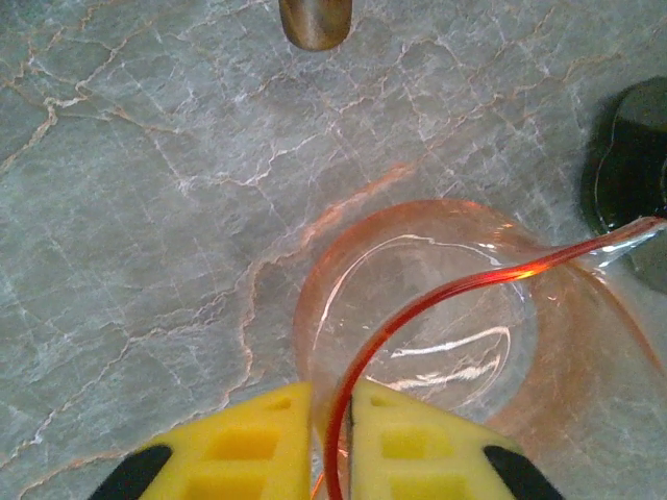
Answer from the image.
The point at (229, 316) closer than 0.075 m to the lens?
no
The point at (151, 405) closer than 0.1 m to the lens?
no
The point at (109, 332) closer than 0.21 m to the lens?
yes
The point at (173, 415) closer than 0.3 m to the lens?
yes
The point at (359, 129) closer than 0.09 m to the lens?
no
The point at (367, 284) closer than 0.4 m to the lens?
yes
